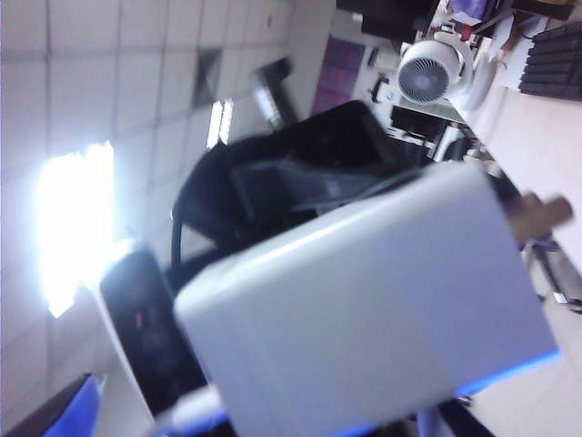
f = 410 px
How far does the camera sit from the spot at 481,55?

~152.3 cm

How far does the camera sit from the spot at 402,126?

~488.8 cm

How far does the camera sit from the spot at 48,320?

~295.6 cm

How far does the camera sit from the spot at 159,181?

~392.9 cm

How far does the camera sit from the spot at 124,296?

~15.6 cm

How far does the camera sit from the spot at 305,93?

~648.8 cm

